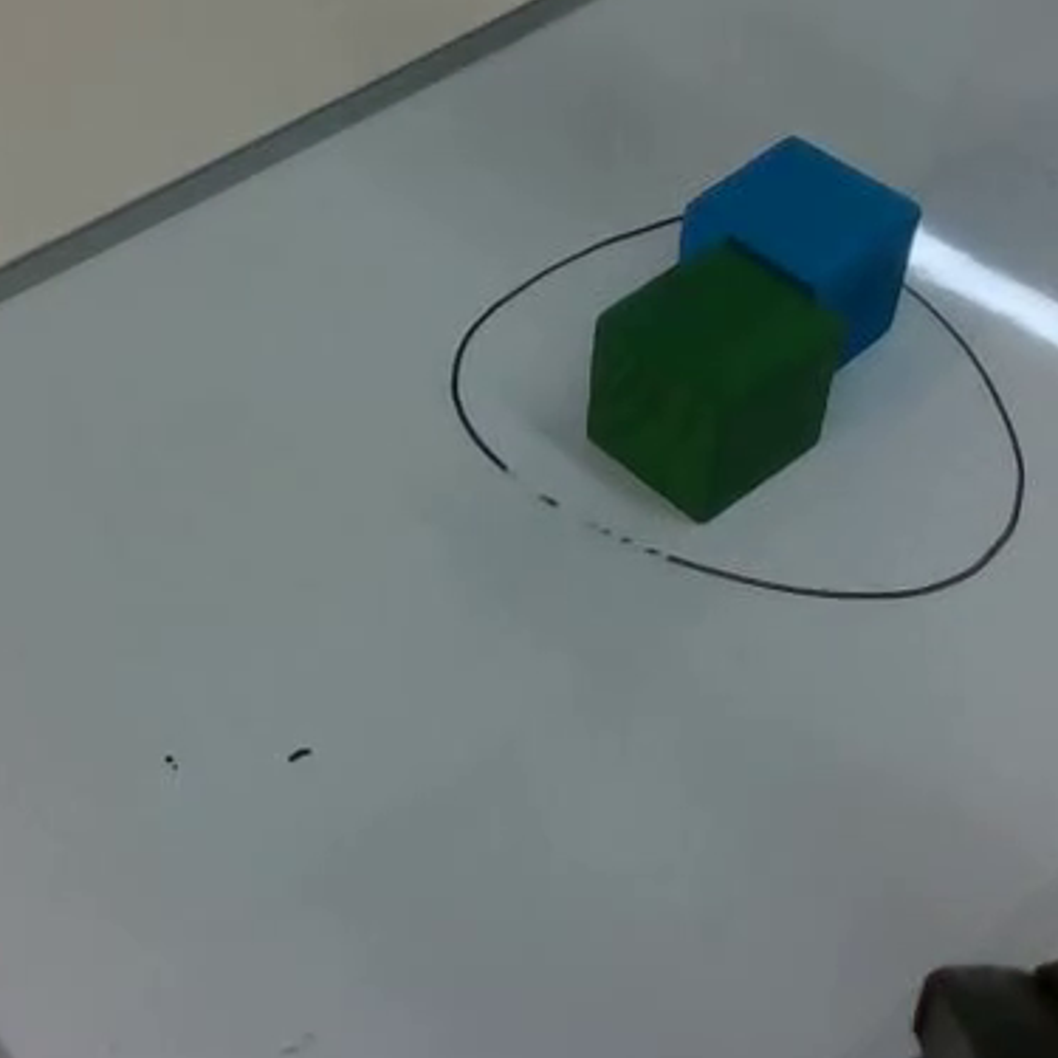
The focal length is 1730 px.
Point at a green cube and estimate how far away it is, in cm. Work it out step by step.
Pixel: (715, 362)
Edge pixels: (635, 475), (785, 281)
Apparent size = √((785 − 635)² + (475 − 281)²) = 245 px
Physical size ≈ 6.8 cm
Distance = focal length × physical size / apparent size = 1730 × 6.8 / 245 = 48.0 cm
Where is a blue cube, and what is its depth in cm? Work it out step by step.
Pixel: (802, 213)
Edge pixels: (722, 181), (897, 294)
Apparent size = √((897 − 722)² + (294 − 181)²) = 208 px
Physical size ≈ 6.4 cm
Distance = focal length × physical size / apparent size = 1730 × 6.4 / 208 = 53.2 cm
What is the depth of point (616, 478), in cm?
52.0
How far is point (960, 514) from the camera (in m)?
0.502
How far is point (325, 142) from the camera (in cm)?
63.8
